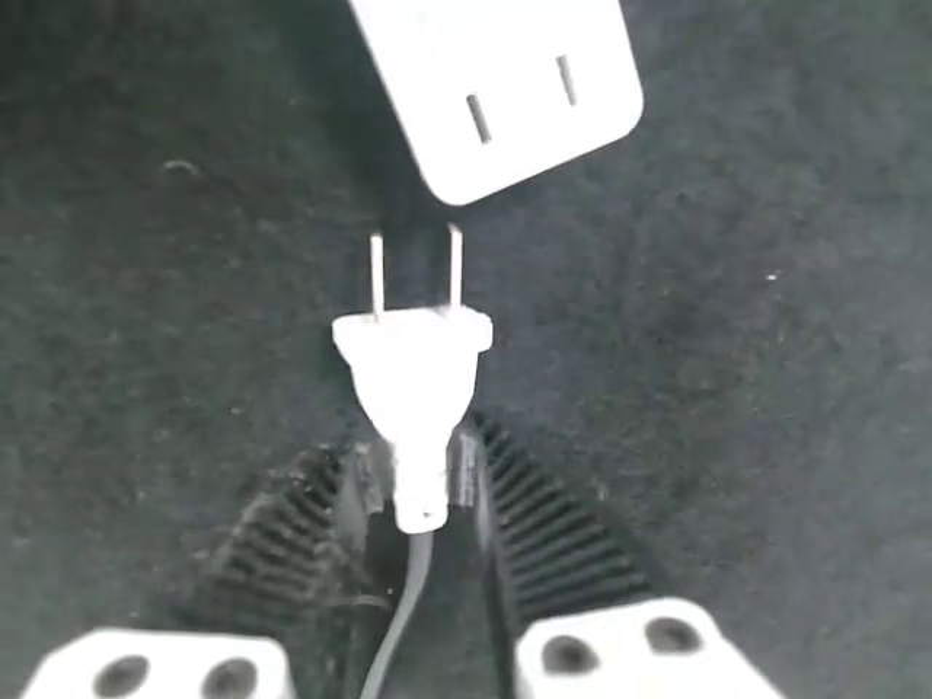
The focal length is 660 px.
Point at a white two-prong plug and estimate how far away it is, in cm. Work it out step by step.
Position in the image: (411, 357)
Opposite edges: (357, 398), (477, 357)
Size in pixels = √((477 - 357)² + (398 - 357)²) = 127 px
Physical size ≈ 2.2 cm
Depth = focal length × physical size / size in pixels = 660 × 2.2 / 127 = 11.4 cm
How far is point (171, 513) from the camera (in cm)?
12.4
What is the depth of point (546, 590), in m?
0.085
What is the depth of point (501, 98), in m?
0.085
